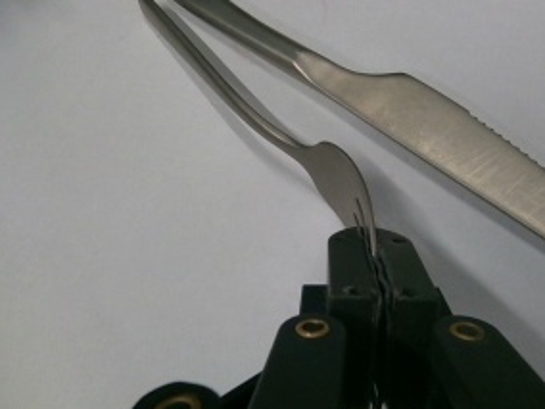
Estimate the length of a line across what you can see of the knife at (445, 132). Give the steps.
Physical span ≈ 2.0 cm
Edge pixels: (426, 162), (462, 107)
Span in the image = √((462 − 426)² + (162 − 107)²) = 66 px
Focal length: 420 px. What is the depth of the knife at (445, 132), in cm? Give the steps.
Distance from the camera = focal length × physical span / span in the image = 420 × 2.0 / 66 = 12.7 cm
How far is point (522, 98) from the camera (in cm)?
11.9
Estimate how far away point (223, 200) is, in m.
0.14
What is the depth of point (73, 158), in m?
0.17
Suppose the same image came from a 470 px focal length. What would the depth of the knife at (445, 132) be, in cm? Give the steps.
Distance from the camera = focal length × physical span / span in the image = 470 × 2.0 / 66 = 14.2 cm
